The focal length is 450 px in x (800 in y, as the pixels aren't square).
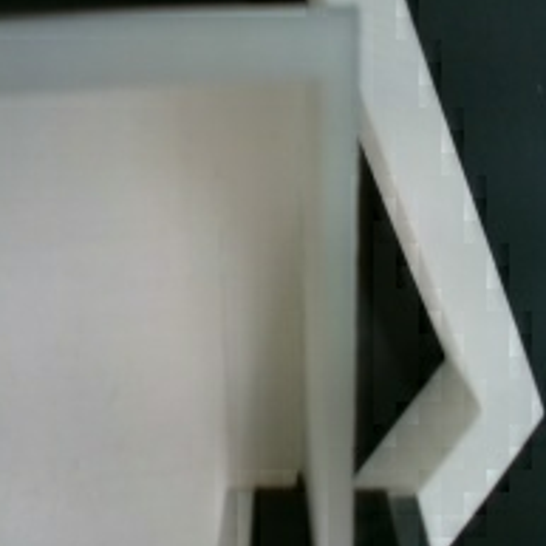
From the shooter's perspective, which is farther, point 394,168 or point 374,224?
point 374,224

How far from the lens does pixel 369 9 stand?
141 millimetres

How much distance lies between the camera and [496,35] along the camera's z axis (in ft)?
0.57

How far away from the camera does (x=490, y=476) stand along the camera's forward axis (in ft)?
0.57

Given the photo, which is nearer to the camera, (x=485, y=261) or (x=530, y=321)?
(x=485, y=261)

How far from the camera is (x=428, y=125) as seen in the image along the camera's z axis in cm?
14.8

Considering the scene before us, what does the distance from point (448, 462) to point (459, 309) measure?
35mm

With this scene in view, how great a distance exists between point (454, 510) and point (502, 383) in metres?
0.03

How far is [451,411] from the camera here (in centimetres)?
17.9

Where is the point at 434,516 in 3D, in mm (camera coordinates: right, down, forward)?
(63, 54, 173)

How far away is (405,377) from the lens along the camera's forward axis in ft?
0.63

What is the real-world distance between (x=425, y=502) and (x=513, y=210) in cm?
7.9

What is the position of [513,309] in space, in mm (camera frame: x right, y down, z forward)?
(105, 9, 193)

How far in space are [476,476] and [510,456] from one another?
0.047 ft

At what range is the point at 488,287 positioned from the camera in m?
0.16

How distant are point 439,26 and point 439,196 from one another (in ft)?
0.14

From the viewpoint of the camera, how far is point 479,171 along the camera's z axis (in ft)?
0.59

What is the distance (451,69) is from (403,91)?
0.133 feet

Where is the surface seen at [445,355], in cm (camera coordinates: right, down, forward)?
(7.5, 2.0, 19.3)

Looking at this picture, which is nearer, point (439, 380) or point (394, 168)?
point (394, 168)

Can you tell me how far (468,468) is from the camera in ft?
0.56
